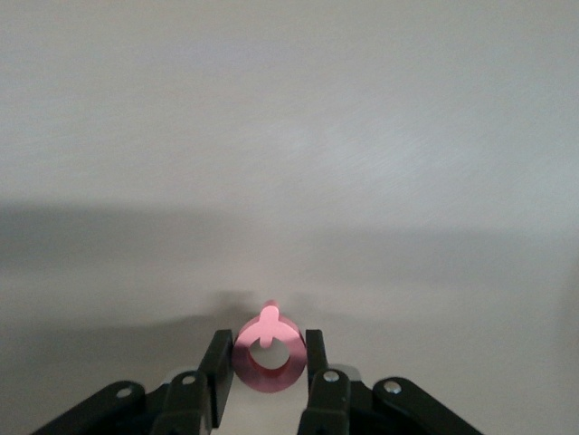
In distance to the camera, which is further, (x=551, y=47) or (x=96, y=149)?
(x=551, y=47)

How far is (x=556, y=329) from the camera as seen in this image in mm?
227

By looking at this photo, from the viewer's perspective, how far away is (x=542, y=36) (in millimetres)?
213

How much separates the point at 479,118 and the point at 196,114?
0.164 m

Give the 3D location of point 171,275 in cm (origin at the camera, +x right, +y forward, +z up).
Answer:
(-6.2, 18.0, -2.9)

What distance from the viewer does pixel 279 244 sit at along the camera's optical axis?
0.190 metres

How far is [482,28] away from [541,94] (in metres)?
0.056

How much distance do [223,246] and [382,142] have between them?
4.14 inches

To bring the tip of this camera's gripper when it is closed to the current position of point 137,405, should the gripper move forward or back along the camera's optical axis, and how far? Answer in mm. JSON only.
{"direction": "back", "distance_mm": 58}

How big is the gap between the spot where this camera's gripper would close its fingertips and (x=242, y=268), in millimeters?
43

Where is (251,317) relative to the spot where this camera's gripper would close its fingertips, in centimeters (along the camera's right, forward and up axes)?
(-1.1, 2.5, 0.6)

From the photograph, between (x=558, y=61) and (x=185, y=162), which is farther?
(x=558, y=61)

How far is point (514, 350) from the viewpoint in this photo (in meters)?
0.222

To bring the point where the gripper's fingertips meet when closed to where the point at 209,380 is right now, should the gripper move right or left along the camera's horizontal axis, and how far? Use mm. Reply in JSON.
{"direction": "left", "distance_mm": 18}

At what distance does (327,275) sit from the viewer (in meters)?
0.196

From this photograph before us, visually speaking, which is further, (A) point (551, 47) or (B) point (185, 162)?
(A) point (551, 47)

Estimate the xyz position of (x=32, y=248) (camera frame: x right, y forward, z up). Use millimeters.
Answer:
(-125, 167, -14)

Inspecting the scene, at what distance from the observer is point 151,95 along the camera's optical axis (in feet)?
0.570

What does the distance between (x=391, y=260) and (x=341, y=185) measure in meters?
0.053

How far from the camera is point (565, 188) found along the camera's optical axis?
22.3 cm

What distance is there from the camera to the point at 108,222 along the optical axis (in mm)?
173

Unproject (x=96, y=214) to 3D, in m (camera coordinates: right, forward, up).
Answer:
(-0.096, 0.172, 0.002)

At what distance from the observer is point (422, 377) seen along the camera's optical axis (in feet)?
0.691

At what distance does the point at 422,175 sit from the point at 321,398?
144 millimetres

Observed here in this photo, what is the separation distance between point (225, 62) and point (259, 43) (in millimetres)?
20
